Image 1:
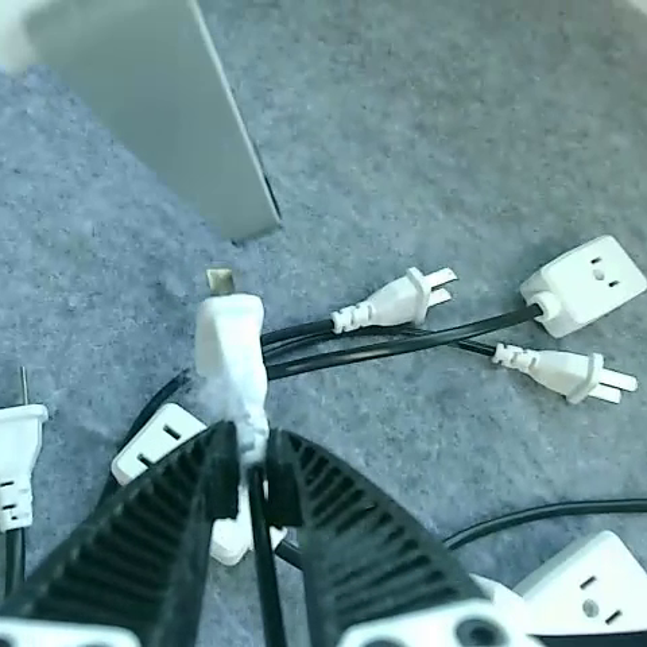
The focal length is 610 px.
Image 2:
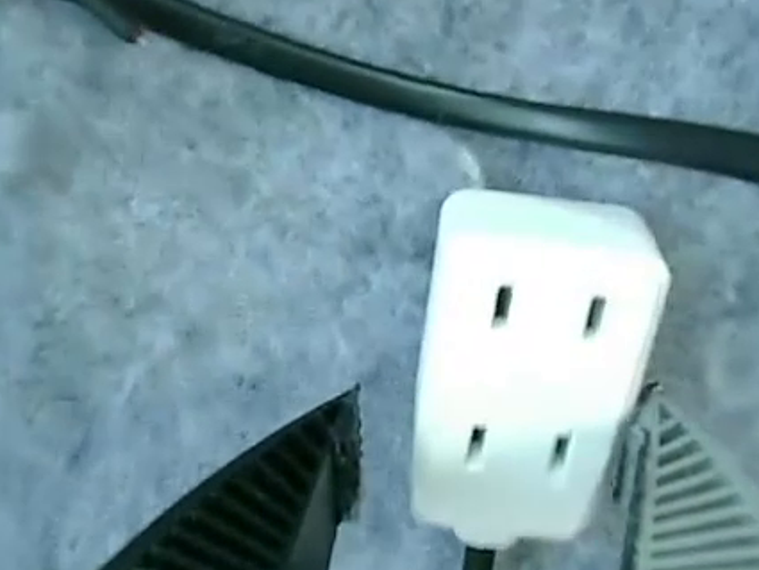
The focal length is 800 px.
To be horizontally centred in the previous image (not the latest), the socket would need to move left.
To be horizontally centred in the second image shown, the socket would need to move left.
